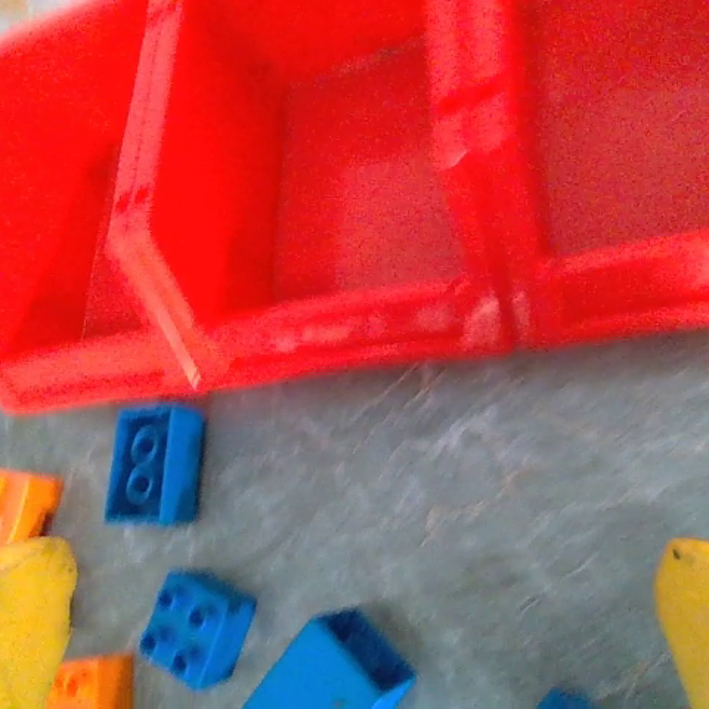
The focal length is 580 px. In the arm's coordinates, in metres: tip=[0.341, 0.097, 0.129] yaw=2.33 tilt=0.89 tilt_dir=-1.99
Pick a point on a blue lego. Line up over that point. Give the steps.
Blue lego: at (157, 451)
Spot straight below the gripper: (515, 562)
Error right in the picture ≈ -0.139 m
Error up in the picture ≈ 0.044 m
Picture right, in the arm's axes = (cos(yaw), sin(yaw)) = (cos(2.33), sin(2.33)) = (-0.688, 0.725)
Picture up, in the arm's axes = (-sin(yaw), cos(yaw)) = (-0.725, -0.688)
Move = error right · picture right + error up · picture up = -0.139 · (-0.688, 0.725) + 0.044 · (-0.725, -0.688) = (0.064, -0.131) m
New position = tip + move = (0.341, 0.097) + (0.064, -0.131) = (0.405, -0.034) m
Distance to move = √(0.064² + (-0.131)²) = 0.146 m
Lined up to begin with (within 0.02 m)? 0.146 ≥ 0.02, so no
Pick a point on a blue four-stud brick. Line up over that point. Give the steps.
Blue four-stud brick: at (200, 621)
Spot straight below the gripper: (515, 562)
Error right in the picture ≈ -0.112 m
Error up in the picture ≈ -0.021 m
Picture right, in the arm's axes = (cos(yaw), sin(yaw)) = (cos(2.33), sin(2.33)) = (-0.688, 0.725)
Picture up, in the arm's axes = (-sin(yaw), cos(yaw)) = (-0.725, -0.688)
Move = error right · picture right + error up · picture up = -0.112 · (-0.688, 0.725) + (-0.021) · (-0.725, -0.688) = (0.092, -0.067) m
New position = tip + move = (0.341, 0.097) + (0.092, -0.067) = (0.433, 0.030) m
Distance to move = √(0.092² + (-0.067)²) = 0.114 m
Lined up to begin with (within 0.02 m)? 0.114 ≥ 0.02, so no
